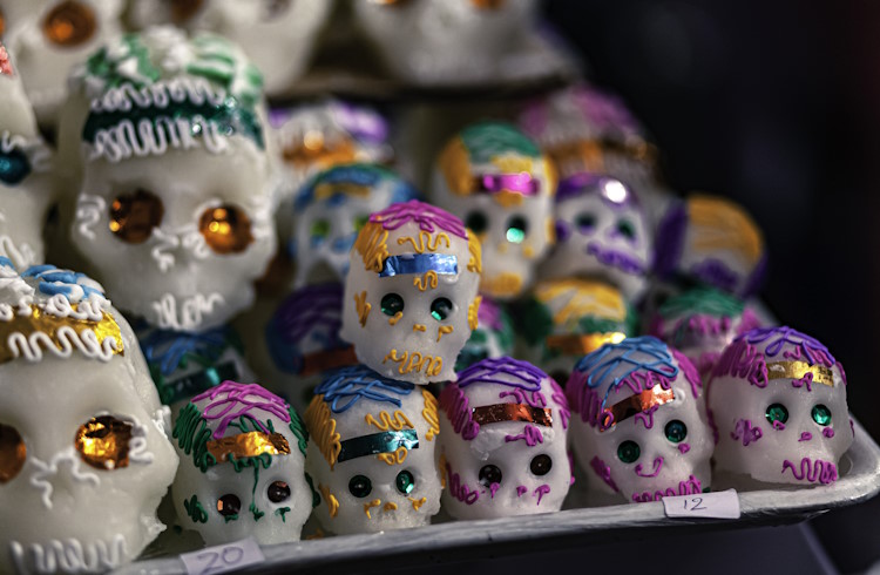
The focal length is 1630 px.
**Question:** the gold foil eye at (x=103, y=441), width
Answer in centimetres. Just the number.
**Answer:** 1.5

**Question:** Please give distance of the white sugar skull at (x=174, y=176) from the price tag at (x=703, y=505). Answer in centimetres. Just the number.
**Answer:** 19.0

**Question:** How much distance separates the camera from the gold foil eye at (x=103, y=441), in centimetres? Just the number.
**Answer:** 45.6

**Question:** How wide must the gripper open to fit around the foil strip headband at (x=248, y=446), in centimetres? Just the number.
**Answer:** 0.7

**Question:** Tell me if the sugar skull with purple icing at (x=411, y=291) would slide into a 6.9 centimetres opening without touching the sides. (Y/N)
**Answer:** Y

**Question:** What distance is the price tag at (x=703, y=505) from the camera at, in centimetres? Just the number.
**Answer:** 47.4

